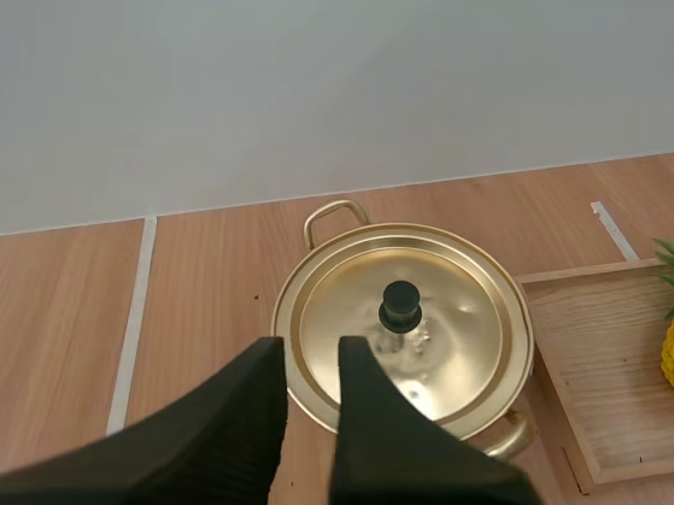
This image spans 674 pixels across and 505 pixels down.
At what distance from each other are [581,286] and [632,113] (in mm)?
201

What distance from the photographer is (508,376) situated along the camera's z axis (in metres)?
0.281

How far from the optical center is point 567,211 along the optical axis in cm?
45.7

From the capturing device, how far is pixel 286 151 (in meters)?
0.445

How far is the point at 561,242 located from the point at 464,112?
15.3 centimetres

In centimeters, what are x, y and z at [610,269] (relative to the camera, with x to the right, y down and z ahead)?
(22.9, 1.4, 38.2)

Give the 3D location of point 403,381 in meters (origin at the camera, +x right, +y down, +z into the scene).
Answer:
(0.040, 0.078, 0.285)

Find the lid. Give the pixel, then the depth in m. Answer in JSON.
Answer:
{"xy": [463, 327], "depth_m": 0.306}

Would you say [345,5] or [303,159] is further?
[303,159]

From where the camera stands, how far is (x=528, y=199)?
0.471 m

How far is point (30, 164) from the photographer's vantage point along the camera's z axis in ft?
1.393

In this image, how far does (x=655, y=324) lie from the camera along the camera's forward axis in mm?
364

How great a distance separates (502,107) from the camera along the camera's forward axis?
16.97 inches

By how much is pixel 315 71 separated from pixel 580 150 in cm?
29.9

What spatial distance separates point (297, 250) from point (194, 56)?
0.188 meters

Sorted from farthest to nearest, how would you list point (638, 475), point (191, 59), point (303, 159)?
point (303, 159), point (191, 59), point (638, 475)

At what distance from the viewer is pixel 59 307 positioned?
42.8cm

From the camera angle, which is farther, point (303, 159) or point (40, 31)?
point (303, 159)
